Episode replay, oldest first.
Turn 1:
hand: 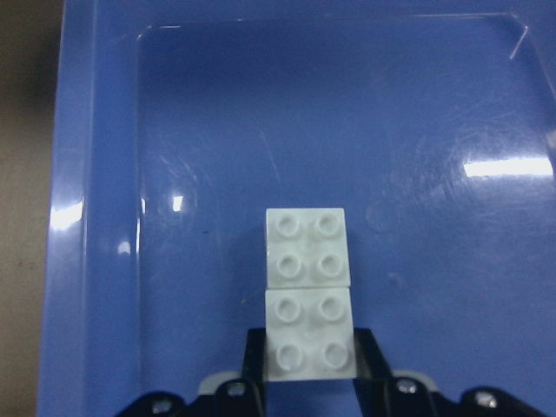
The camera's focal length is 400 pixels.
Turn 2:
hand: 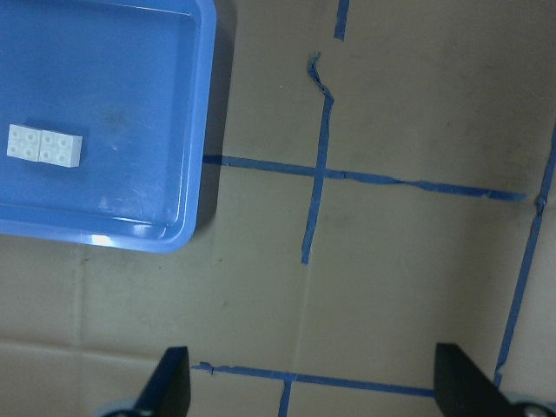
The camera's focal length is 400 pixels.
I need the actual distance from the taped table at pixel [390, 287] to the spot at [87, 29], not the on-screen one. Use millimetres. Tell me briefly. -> roughly 416 millimetres
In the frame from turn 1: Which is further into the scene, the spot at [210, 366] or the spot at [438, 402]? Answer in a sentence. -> The spot at [210, 366] is the more distant one.
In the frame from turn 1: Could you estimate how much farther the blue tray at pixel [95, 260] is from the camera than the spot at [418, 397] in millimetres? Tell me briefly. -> 40 millimetres.
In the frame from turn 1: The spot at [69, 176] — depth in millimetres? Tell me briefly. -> 151 millimetres, roughly.
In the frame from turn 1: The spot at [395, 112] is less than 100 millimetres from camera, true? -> Nope
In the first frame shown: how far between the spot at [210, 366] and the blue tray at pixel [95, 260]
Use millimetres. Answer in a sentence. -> The distance is about 60 millimetres.
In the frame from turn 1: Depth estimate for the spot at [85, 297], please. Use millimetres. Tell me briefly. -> Close to 139 millimetres.
